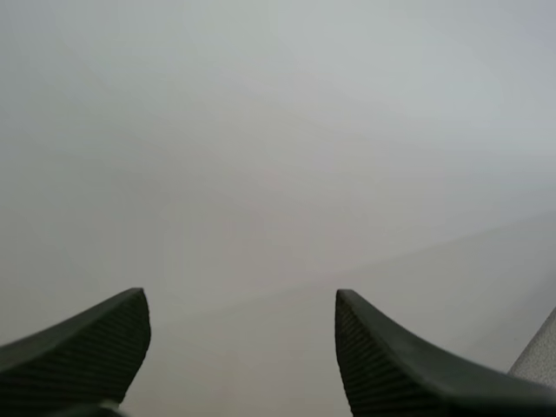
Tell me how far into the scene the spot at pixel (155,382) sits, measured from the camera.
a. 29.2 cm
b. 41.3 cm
b.
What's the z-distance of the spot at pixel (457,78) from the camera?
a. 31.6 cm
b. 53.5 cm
a.
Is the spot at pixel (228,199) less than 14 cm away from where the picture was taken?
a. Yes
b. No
b.
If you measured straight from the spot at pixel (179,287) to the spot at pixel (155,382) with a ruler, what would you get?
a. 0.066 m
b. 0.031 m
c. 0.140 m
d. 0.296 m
c.
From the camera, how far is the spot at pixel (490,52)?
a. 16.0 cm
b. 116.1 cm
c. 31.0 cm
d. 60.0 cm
c.
